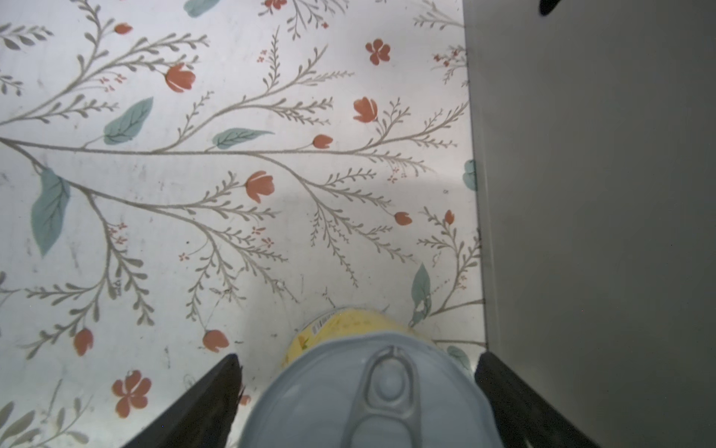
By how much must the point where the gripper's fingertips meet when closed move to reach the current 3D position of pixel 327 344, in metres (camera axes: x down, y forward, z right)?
(-0.020, -0.024, -0.008)

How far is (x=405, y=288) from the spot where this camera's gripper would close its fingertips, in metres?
0.052

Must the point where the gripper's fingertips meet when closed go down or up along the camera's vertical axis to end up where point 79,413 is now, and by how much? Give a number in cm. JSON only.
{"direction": "down", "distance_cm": 2.6}

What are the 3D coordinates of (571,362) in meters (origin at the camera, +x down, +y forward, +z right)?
(0.046, 0.089, 0.076)

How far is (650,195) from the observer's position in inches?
2.70

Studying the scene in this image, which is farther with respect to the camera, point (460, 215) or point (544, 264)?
point (460, 215)

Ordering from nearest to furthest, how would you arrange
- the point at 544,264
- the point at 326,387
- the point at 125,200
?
the point at 326,387
the point at 544,264
the point at 125,200

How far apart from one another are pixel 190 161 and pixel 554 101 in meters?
0.172

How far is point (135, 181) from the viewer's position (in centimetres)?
12.9

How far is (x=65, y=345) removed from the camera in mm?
113

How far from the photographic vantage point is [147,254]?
124 mm

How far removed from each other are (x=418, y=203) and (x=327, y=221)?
2.08 inches

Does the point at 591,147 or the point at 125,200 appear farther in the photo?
the point at 125,200

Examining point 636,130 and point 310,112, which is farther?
point 310,112

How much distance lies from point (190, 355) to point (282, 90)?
139 millimetres

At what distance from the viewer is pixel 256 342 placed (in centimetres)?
12.2

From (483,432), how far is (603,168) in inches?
3.33

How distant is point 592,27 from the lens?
0.085m

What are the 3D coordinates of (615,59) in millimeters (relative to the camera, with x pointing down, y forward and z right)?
(-48, 78, 80)

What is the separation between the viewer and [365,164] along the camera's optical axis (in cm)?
14.5

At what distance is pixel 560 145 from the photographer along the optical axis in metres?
0.096

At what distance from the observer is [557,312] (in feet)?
0.312

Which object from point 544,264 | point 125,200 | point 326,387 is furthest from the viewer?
point 125,200

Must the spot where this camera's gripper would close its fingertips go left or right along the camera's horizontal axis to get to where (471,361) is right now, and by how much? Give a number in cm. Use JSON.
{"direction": "right", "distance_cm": 6.0}

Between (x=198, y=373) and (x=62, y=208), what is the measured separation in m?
0.101

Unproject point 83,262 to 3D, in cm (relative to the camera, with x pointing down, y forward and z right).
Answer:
(1.7, 12.0, -13.1)
